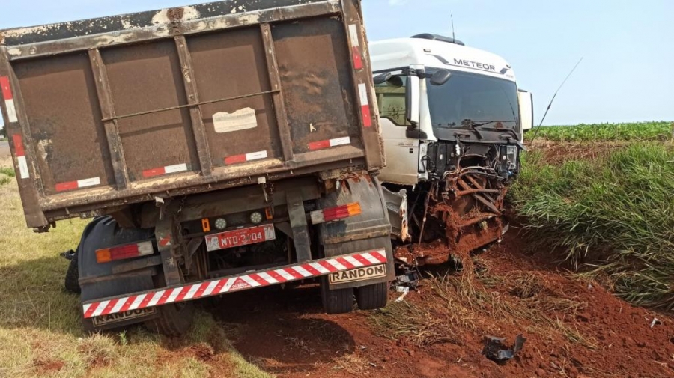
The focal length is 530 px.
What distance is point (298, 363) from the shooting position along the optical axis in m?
4.38

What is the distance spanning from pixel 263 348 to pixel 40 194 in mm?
2218

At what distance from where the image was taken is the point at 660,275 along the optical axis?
204 inches

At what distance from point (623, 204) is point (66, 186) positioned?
5615 millimetres

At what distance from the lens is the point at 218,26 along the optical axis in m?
3.73

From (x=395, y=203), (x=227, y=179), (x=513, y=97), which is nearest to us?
(x=227, y=179)

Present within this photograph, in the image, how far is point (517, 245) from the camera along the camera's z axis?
23.3 feet

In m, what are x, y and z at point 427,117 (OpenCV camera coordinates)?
(1.09, -0.86, 6.38)

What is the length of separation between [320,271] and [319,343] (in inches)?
35.4

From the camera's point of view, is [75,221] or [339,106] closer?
[339,106]

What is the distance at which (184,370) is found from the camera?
13.4 feet

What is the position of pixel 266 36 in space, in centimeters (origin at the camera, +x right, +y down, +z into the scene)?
(-51, -109, 378)

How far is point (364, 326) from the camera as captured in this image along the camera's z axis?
5.20 m

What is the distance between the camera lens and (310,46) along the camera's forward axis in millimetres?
3871

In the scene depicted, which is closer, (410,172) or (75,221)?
(410,172)

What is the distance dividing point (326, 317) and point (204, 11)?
3.18 metres

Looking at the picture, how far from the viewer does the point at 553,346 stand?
450 centimetres

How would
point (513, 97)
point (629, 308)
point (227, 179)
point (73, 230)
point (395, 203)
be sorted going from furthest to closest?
point (73, 230) → point (513, 97) → point (395, 203) → point (629, 308) → point (227, 179)

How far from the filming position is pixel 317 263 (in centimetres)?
426

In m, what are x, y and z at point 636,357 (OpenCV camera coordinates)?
(2.45, 1.38, 4.32)

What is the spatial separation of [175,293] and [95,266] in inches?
30.0

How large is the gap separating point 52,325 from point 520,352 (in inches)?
161
